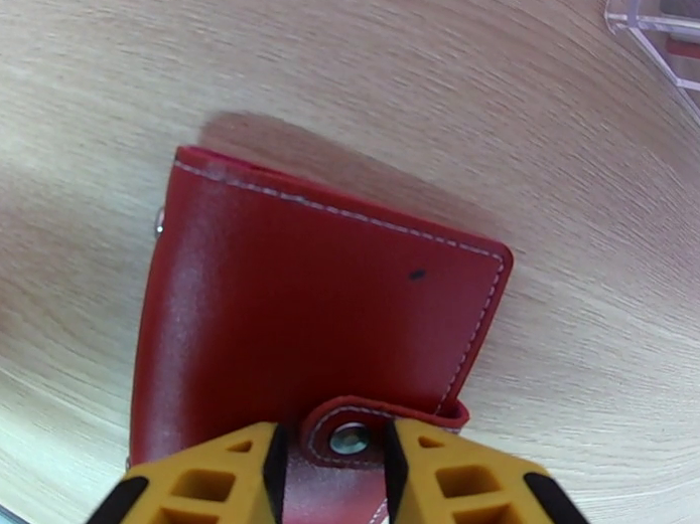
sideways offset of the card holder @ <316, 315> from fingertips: 0.005 m left
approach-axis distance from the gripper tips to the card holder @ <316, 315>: 0.009 m
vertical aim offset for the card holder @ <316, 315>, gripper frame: 0.031 m up
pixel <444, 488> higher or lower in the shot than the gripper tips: lower
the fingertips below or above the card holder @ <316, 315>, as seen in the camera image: below
